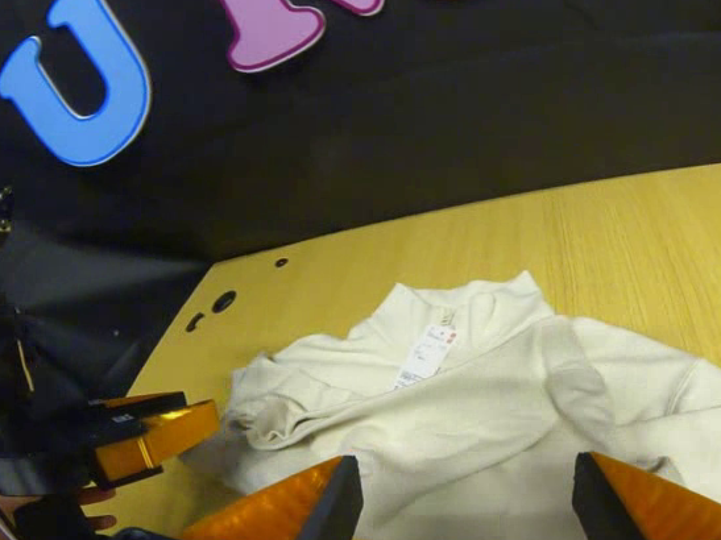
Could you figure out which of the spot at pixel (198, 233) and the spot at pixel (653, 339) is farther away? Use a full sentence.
From the camera's viewpoint, the farther of the spot at pixel (198, 233) and the spot at pixel (653, 339) is the spot at pixel (198, 233).
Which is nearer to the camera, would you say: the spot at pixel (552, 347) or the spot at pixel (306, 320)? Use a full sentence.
Of the spot at pixel (552, 347) and the spot at pixel (306, 320), nearest the camera position is the spot at pixel (552, 347).
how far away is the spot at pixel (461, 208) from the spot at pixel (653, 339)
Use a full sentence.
The Euclidean distance from the spot at pixel (653, 339) to the spot at pixel (461, 208) measures 36.2cm.
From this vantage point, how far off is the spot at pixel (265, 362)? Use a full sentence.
In camera coordinates, the spot at pixel (265, 362) has a depth of 51.7cm.
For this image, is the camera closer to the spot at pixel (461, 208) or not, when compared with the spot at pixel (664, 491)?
Nope
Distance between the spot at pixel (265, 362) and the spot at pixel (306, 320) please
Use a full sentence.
The 3D distance between the spot at pixel (265, 362) and the spot at pixel (306, 320) comes to 8.8cm.
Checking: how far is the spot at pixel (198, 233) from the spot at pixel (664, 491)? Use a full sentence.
The Euclidean distance from the spot at pixel (198, 233) to the spot at pixel (664, 491) measures 72.0cm.
